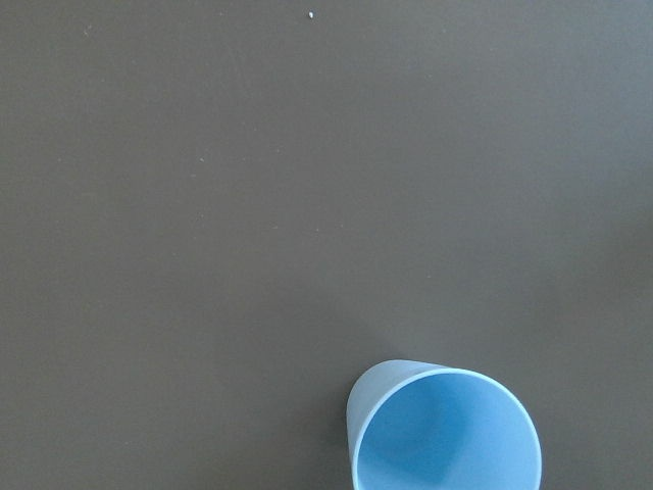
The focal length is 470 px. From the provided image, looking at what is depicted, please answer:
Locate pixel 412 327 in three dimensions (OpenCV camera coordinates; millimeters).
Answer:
(50, 46, 275)

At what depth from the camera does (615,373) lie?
0.287 metres

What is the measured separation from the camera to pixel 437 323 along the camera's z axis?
0.908ft

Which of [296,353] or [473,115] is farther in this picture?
[473,115]

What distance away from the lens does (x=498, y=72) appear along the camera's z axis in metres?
0.293

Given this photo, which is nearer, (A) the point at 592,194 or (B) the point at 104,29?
(B) the point at 104,29

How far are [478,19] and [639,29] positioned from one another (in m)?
0.110

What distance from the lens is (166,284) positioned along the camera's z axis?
0.262 metres

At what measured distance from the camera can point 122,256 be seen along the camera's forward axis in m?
0.260

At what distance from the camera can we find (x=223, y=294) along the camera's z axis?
26.5 centimetres

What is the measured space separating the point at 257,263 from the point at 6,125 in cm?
15.6

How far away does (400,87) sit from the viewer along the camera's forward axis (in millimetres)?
285

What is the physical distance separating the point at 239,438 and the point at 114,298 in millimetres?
102

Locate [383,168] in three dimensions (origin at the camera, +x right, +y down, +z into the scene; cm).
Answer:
(3.3, -4.7, 28.0)

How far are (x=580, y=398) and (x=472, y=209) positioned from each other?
13.0cm

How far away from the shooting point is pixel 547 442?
0.916 ft

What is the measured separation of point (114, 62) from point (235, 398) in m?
0.200

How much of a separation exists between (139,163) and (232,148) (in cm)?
5.2

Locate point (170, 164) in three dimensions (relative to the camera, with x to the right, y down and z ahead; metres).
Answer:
(-0.088, -0.047, 0.266)

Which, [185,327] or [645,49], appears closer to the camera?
[185,327]

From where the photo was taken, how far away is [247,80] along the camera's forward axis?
0.275 meters
